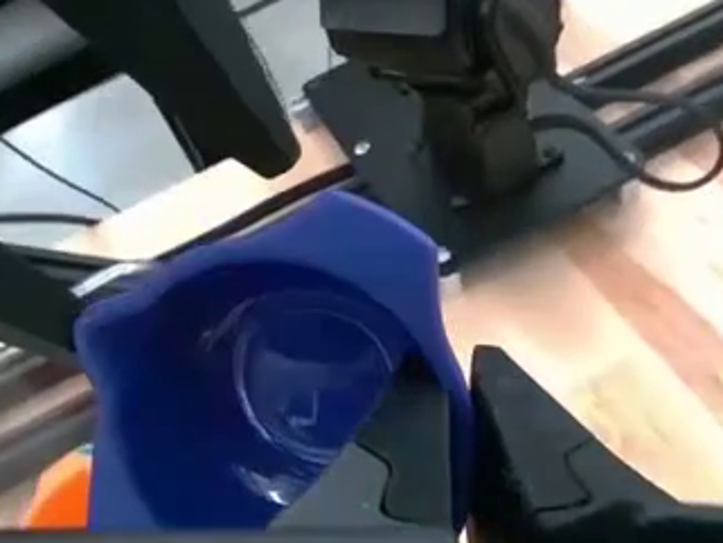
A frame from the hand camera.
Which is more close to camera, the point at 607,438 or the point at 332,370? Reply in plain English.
Closer: the point at 332,370
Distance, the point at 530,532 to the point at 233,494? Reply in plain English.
~2.5 in
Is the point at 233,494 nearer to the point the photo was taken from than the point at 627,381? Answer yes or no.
yes
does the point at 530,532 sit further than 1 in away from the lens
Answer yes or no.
yes
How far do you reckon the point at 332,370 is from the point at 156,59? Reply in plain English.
Around 2.5 in.
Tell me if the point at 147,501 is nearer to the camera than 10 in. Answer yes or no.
yes
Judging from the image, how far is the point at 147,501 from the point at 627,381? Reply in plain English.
About 10.1 in, straight-line.
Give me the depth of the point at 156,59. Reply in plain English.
5.1 in.
